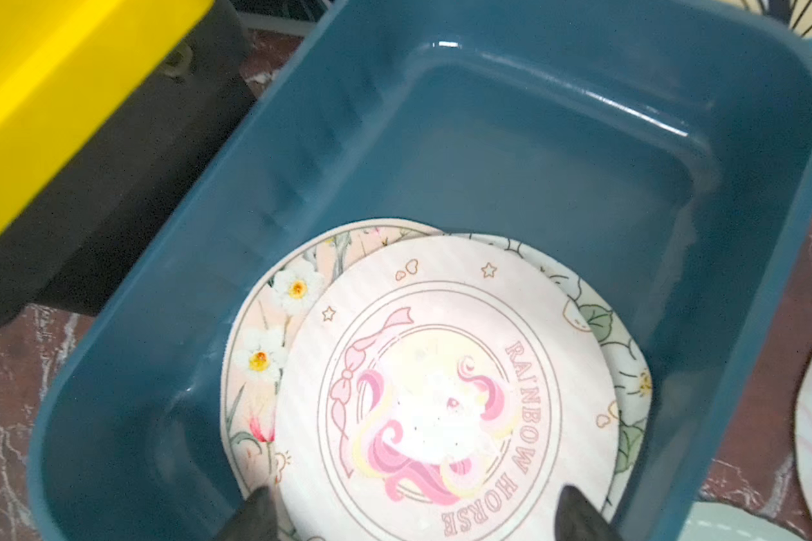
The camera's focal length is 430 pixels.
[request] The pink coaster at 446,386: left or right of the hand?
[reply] right
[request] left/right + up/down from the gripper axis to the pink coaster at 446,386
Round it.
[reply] 0.02 m to the right / 0.07 m down
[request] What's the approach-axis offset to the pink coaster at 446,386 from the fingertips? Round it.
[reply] ~0.11 m
